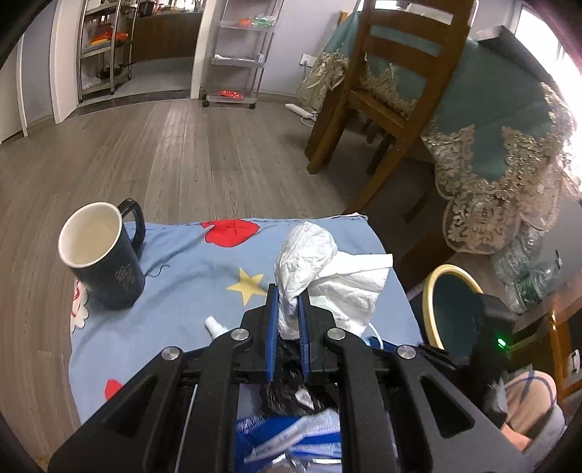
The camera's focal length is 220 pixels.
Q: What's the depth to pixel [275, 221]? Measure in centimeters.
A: 37.9 cm.
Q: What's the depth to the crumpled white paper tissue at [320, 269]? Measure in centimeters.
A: 11.3 cm.
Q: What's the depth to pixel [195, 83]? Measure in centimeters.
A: 113.3 cm.
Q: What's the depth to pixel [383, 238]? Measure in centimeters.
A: 80.6 cm.
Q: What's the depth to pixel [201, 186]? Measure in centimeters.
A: 72.1 cm.
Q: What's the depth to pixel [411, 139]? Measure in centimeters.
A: 48.7 cm.
